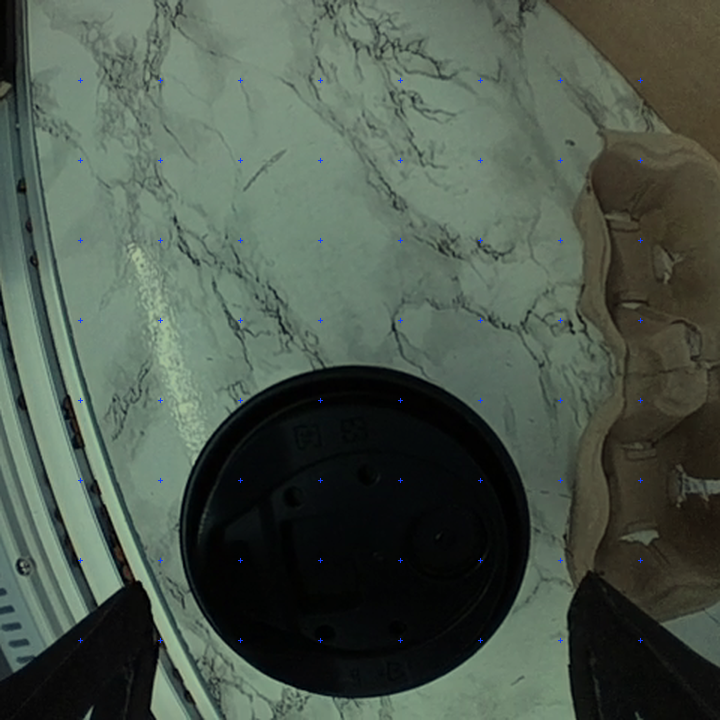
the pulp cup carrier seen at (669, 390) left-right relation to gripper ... Right.
